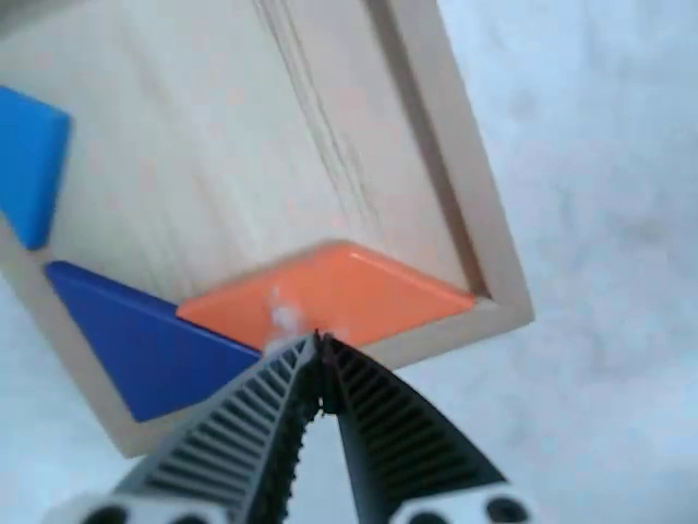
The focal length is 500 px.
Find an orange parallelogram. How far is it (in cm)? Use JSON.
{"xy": [326, 290], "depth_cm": 11.5}
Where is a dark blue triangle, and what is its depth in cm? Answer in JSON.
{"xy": [136, 338], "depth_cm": 11.7}
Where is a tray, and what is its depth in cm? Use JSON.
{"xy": [458, 163], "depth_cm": 10.6}
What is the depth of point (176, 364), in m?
0.119
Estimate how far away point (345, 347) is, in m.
0.117
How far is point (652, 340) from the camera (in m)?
0.124
